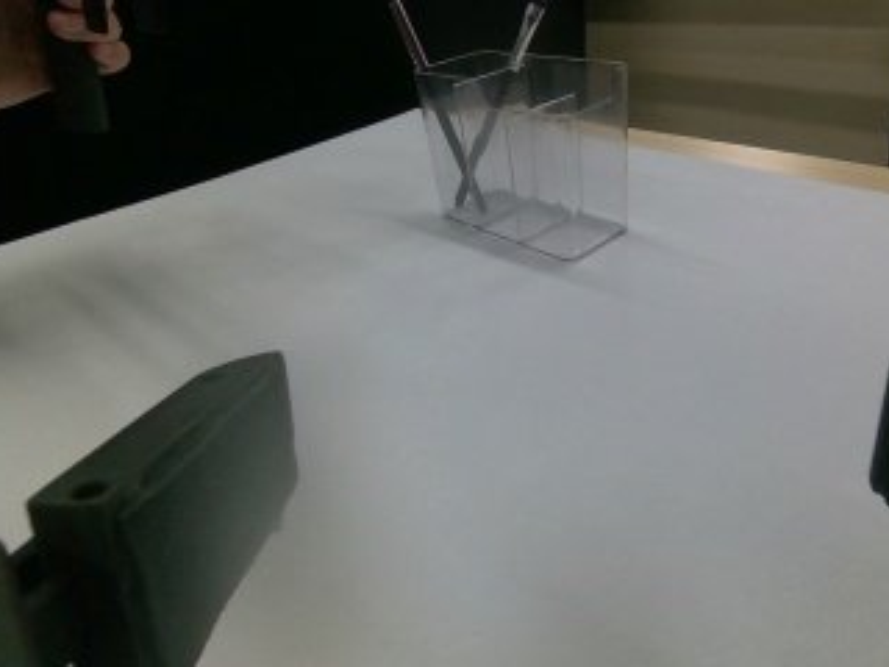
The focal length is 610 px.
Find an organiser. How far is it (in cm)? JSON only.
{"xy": [529, 148], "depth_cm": 33.2}
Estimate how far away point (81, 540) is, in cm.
5.3
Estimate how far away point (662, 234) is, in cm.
37.4
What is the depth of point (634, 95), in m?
1.67
